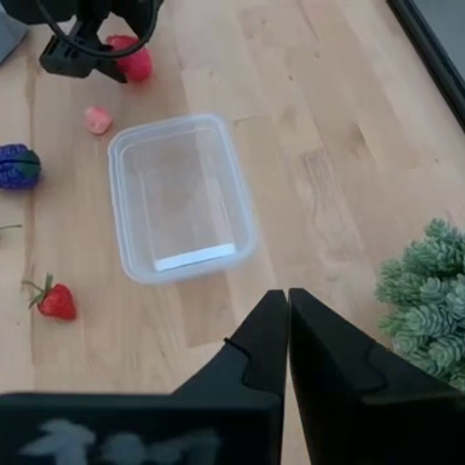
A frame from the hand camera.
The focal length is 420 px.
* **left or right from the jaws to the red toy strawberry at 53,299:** left
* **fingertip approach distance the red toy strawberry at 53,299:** 23.7 cm
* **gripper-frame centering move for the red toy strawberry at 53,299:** left by 18.2 cm / down by 13.1 cm
